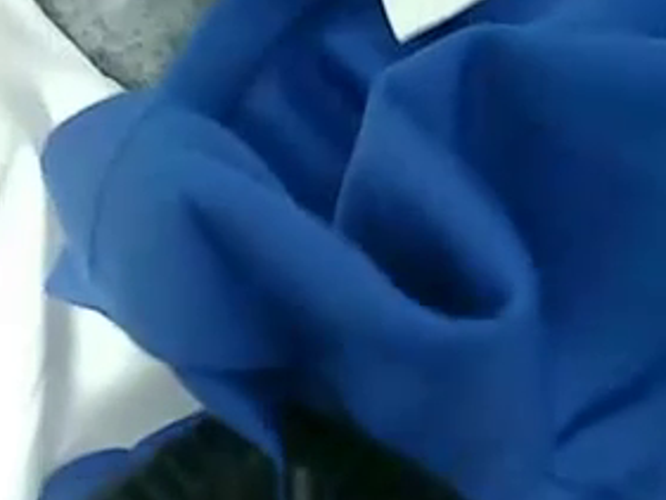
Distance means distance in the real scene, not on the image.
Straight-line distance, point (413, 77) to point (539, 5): 2.3 cm.
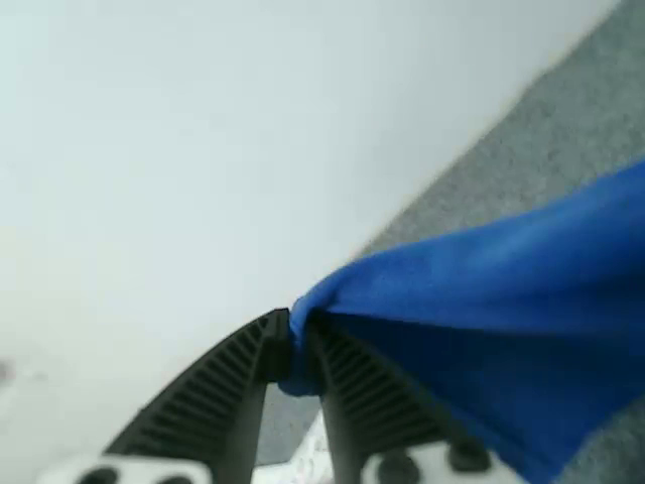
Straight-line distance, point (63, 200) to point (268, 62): 24.7 cm.
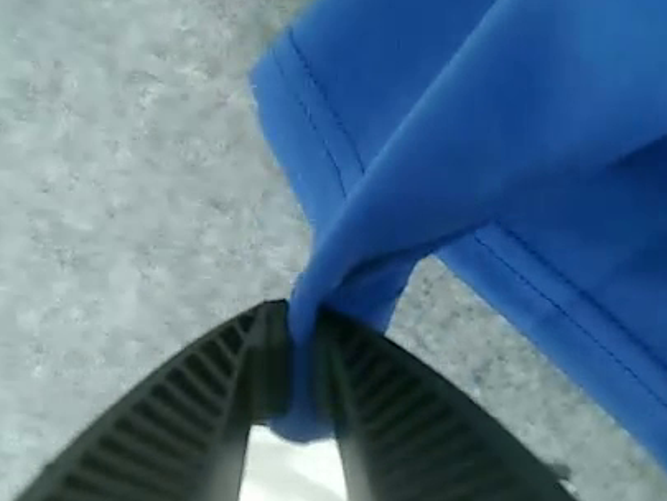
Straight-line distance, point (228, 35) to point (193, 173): 4.6 cm.
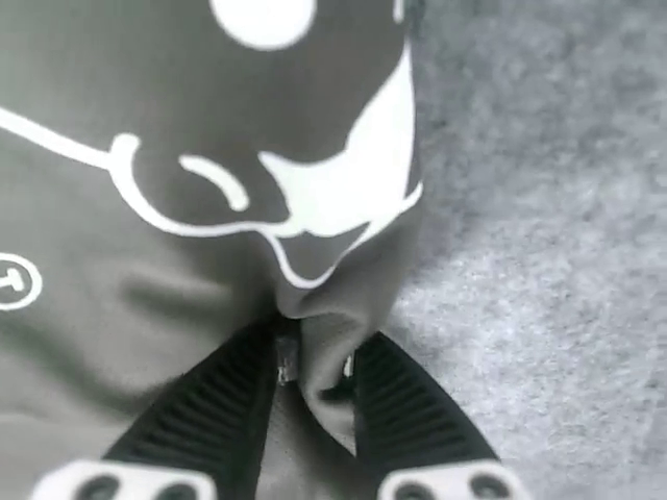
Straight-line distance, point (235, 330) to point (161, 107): 6.3 cm.
